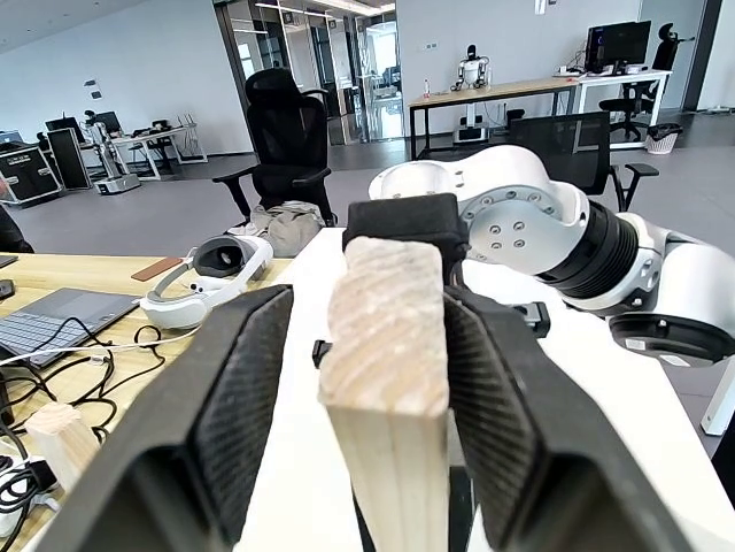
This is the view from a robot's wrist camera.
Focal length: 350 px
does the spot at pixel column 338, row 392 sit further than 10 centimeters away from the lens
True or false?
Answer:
False
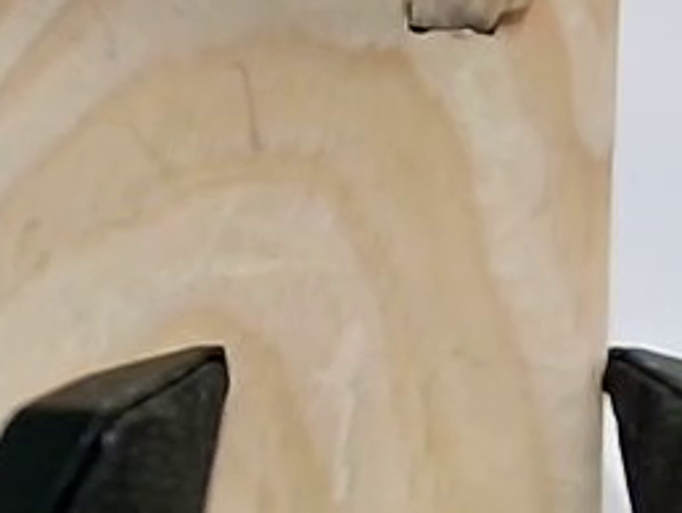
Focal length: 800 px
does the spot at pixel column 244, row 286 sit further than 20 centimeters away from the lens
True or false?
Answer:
False
